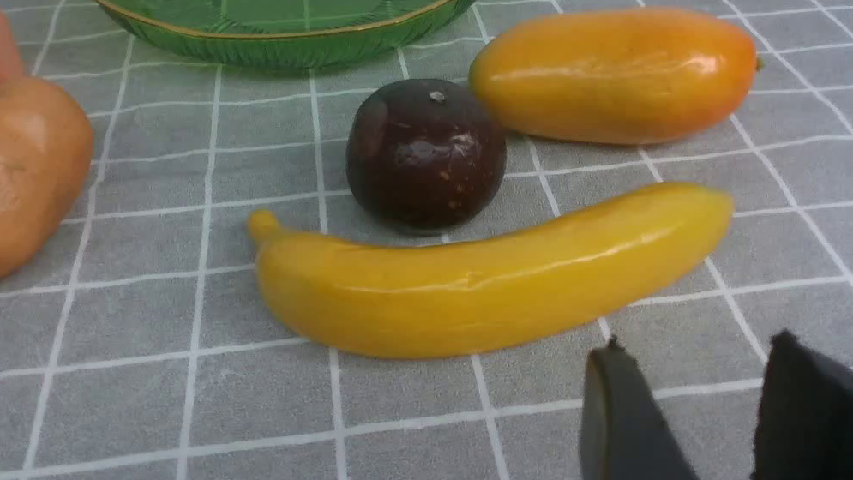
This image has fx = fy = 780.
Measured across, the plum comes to 6 cm.
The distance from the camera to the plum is 29 cm.
